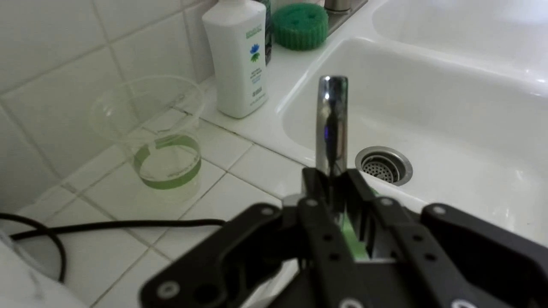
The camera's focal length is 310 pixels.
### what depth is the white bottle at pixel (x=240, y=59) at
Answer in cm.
Close to 36.7 cm.

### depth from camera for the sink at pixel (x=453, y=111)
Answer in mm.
Depth: 637 mm.

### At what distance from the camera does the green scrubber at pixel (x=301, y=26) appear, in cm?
It's roughly 54.1 cm from the lens.

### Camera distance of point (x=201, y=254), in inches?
About 3.8 in from the camera.

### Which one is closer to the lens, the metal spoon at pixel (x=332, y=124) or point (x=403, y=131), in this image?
The metal spoon at pixel (x=332, y=124) is nearer the lens.

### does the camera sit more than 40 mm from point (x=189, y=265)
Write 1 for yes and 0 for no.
1

